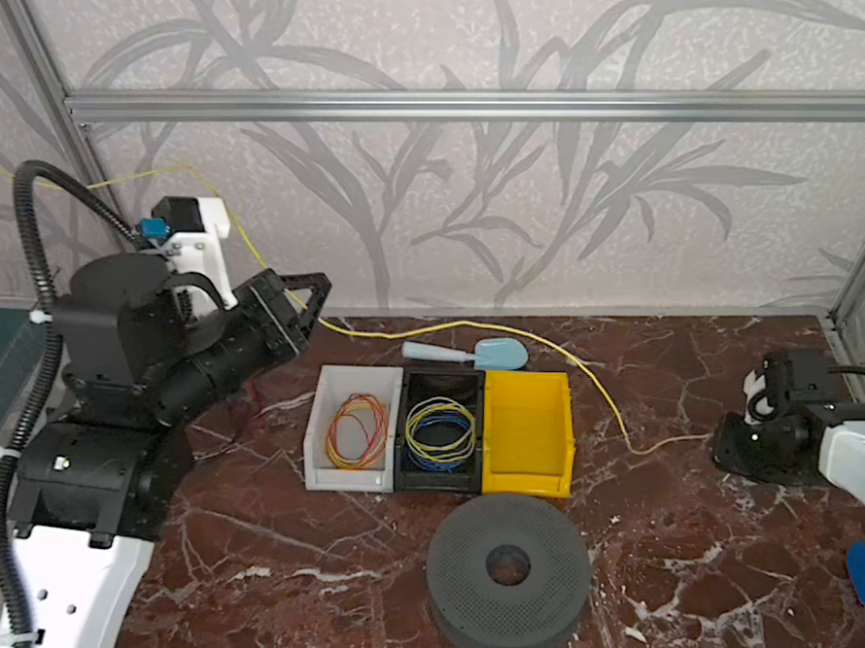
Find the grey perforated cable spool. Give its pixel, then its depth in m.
(551, 598), 0.847 m
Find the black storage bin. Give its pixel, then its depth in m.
(457, 383), 1.081 m
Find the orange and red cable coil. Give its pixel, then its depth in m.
(356, 436), 1.013 m
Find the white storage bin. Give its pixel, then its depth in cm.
(353, 430), 103.9 cm
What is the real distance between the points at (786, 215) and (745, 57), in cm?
29.3
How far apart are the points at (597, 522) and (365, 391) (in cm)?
38.4
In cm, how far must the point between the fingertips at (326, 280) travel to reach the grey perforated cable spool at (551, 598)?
46.9
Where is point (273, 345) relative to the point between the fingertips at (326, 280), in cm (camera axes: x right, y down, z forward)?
-2.3, 6.0, -8.1
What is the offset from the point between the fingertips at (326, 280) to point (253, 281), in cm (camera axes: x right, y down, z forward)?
-3.2, 1.4, -10.2
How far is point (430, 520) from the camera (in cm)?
99.0
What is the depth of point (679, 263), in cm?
121.3
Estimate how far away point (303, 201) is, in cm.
111.0
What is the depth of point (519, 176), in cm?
108.0
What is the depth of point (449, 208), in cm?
112.5
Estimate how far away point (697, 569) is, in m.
0.942
